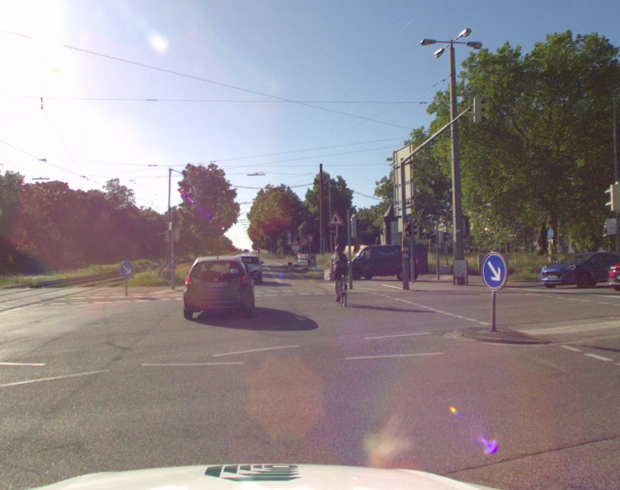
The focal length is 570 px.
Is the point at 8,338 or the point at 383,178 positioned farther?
the point at 383,178

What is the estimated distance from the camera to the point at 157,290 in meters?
23.0

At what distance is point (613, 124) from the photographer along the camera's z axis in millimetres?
42150

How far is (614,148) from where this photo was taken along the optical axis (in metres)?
39.8

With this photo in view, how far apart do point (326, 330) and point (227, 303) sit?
2.81m

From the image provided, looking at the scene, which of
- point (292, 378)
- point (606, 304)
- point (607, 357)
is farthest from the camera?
point (606, 304)

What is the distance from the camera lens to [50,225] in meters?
74.6

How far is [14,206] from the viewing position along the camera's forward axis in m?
62.8

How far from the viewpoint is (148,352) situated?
840cm

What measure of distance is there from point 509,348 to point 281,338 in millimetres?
3492

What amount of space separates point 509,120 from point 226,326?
40892mm

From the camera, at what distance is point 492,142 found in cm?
4583

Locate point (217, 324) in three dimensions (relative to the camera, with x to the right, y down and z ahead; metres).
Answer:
(-2.01, 1.65, 11.68)

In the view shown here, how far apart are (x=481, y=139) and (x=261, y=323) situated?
34.2m

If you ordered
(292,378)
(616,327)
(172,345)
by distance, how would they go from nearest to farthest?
(292,378)
(172,345)
(616,327)

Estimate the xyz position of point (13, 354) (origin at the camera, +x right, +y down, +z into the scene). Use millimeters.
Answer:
(-4645, 1685, 8307)

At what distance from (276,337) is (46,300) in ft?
38.7

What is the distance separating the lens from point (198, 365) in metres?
7.42

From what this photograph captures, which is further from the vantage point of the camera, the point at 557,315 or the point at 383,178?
the point at 383,178

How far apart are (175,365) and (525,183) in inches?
1535

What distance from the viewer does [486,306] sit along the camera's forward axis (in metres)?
15.3

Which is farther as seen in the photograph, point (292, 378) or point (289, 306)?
point (289, 306)

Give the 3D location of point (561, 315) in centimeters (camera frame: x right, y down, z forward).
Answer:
(525, 150, 1288)
